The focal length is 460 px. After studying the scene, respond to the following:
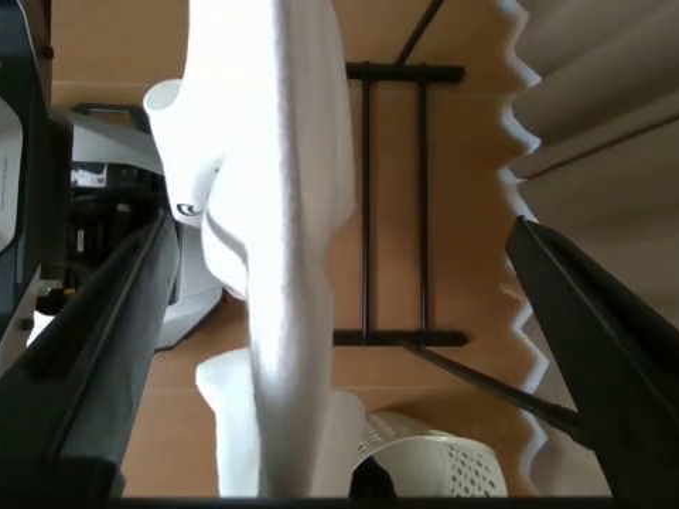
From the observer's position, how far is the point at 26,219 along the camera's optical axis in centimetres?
34.6

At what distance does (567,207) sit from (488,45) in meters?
0.496

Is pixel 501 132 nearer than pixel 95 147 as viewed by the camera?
No

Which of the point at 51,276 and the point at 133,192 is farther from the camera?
the point at 133,192

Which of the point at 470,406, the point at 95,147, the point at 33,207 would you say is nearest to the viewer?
the point at 33,207

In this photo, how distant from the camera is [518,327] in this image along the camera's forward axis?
1288 mm

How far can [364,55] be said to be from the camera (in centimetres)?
122.9

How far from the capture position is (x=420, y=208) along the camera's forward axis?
124.8 centimetres

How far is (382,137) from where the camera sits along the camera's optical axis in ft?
4.055

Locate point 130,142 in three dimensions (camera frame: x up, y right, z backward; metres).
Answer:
(0.243, -0.452, -0.955)

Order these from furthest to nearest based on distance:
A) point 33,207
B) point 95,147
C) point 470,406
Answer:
1. point 470,406
2. point 95,147
3. point 33,207

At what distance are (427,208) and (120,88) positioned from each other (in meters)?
0.853

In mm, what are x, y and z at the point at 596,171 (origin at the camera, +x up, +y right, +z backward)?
(185, 573, -1051)

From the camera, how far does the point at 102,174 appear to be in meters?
0.952

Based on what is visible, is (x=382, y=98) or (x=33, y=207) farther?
(x=382, y=98)

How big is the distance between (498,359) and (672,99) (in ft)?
2.423

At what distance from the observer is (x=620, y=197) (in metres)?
0.985

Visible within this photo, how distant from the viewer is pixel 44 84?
356 mm

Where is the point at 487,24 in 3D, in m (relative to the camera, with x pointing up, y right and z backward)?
(0.634, 0.406, -1.277)

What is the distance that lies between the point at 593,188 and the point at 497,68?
445mm

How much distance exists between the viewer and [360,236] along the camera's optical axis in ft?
4.021

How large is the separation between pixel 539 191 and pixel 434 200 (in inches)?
11.17

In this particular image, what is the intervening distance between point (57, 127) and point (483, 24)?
1.209 metres
